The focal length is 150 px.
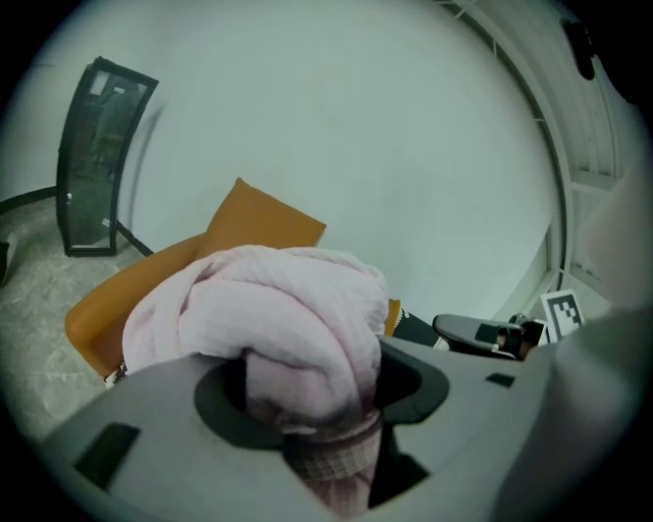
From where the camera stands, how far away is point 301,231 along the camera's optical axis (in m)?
0.535

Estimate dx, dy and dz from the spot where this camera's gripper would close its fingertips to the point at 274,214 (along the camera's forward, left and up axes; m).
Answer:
(0.389, 0.183, 0.211)

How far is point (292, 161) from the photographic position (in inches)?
21.38

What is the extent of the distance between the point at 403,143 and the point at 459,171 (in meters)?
0.347

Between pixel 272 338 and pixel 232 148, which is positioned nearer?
pixel 272 338

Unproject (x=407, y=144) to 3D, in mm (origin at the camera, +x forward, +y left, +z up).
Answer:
(523, -350, 503)

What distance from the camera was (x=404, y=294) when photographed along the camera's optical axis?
0.792m

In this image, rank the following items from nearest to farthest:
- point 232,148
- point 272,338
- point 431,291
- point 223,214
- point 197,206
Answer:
point 272,338 → point 223,214 → point 232,148 → point 197,206 → point 431,291

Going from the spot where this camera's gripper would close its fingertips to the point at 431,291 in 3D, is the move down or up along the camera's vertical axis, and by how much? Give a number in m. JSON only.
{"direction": "down", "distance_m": 0.128}

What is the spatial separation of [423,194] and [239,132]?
855 millimetres

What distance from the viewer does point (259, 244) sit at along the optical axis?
1.464 ft

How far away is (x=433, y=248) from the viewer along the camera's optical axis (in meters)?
0.706

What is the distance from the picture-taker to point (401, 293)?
0.788 m

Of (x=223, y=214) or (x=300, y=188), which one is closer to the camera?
(x=223, y=214)

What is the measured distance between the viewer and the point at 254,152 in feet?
1.702

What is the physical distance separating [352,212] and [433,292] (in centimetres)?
68.6

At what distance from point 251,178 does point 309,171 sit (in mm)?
245

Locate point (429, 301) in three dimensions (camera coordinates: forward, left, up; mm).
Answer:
(830, -633, -252)

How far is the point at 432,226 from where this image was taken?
0.664m

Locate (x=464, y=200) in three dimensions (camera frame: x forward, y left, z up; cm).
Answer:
(61.8, -73.1, 32.0)

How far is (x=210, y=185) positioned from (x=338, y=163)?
22.37 inches

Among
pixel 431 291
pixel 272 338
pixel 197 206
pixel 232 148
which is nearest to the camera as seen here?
pixel 272 338

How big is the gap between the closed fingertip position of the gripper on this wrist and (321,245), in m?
0.572

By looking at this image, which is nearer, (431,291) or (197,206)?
(197,206)

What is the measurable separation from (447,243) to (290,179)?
841mm

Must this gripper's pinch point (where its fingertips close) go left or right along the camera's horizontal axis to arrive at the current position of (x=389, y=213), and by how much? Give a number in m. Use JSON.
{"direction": "right", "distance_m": 0.269}

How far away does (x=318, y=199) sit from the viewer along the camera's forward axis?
0.601m
